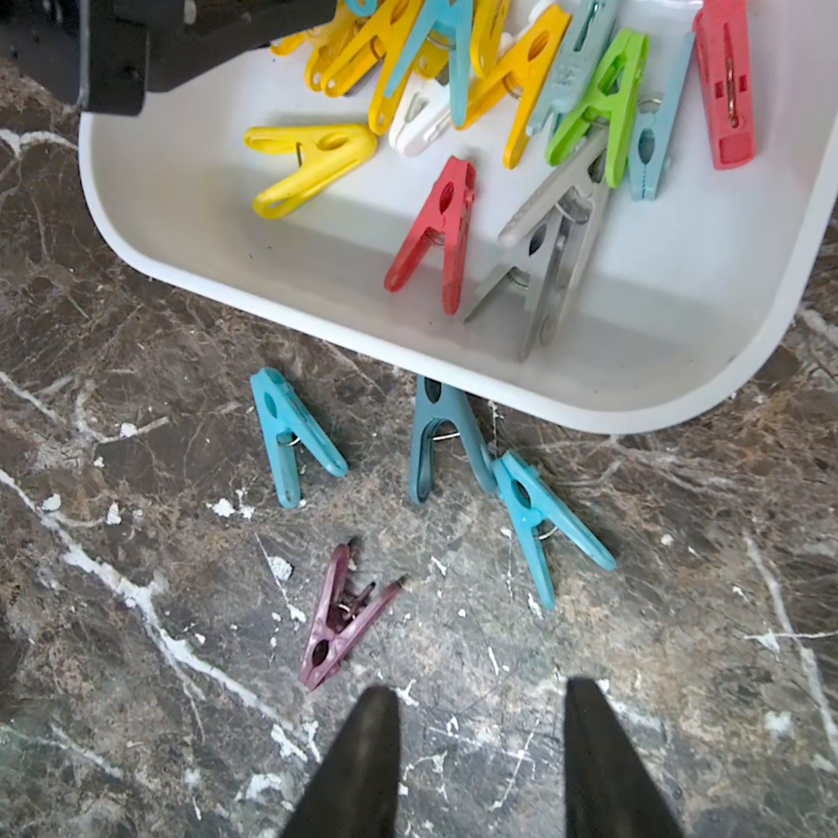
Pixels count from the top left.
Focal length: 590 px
A guess about which side of the purple clothespin at <344, 612> the red peg at <721, 22> is on turned out correct. Which side was guessed, left or right?
Right.
Sweeping a ruler's edge bottom-to-top across the picture, which object does it meet first, the green clothespin at <611, 94> or the purple clothespin at <344, 612>?
The purple clothespin.
Would a line sliding down from the top of the photo reach the purple clothespin at <344, 612> before the red peg at <721, 22>?
No.
To move the view from the purple clothespin at <344, 612> over to the green clothespin at <611, 94>, should the frame pan left or right?
Right.
Judging by the camera image, is 'the gripper is not to the left of the green clothespin at <611, 94>' true or false?
False.
